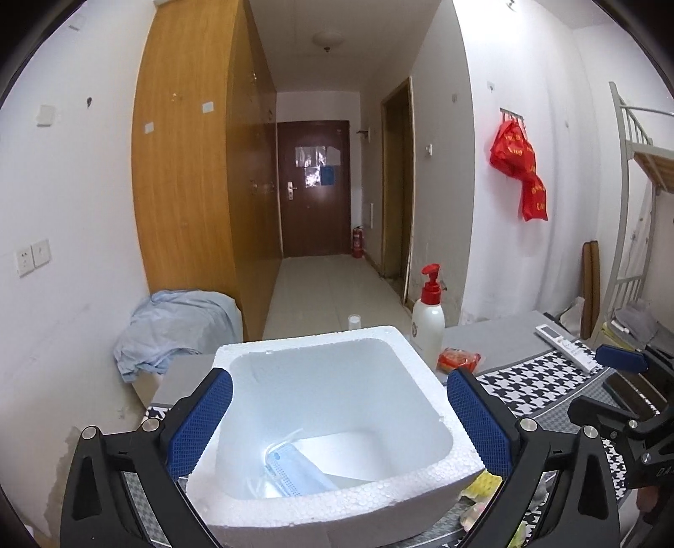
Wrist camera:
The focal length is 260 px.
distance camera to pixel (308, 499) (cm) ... 10.1
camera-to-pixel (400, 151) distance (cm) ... 239.2
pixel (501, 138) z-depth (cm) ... 100.4
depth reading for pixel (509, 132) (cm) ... 99.0
